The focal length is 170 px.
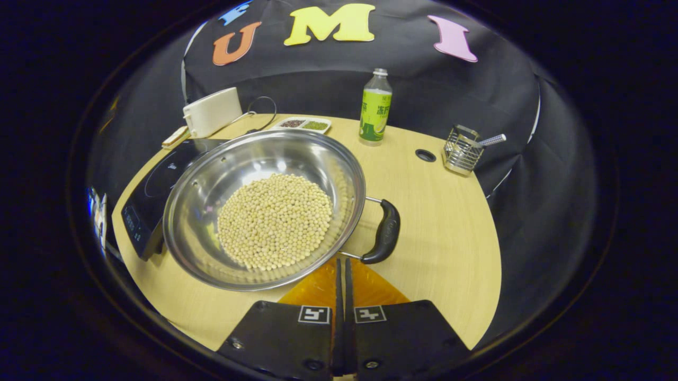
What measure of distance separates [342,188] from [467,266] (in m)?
0.229

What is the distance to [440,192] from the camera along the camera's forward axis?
285mm

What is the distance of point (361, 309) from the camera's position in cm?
6.6

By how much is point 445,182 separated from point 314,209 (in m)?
0.271

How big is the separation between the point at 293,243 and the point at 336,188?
9.8 centimetres

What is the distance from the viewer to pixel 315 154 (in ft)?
0.797

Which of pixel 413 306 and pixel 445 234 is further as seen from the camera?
pixel 445 234

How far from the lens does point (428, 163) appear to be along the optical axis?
13.88 inches

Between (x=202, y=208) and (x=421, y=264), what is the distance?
325 mm

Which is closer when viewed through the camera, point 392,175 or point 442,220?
point 442,220

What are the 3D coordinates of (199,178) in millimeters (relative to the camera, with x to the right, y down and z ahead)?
(-221, -30, 198)

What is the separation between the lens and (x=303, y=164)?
0.833 ft

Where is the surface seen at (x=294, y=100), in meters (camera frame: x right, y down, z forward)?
(-0.191, -0.451, 0.591)

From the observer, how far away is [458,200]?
0.271m

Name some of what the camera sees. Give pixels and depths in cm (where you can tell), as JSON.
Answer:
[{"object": "wooden table", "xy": [445, 222], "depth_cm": 23.6}, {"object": "wire basket", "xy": [462, 151]}, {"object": "pot", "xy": [265, 209], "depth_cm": 21.8}, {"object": "dark curved handle", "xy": [385, 233]}, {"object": "green bottle", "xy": [375, 108], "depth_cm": 31.5}]

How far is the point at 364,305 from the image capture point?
0.077 m

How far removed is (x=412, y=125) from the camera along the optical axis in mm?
567
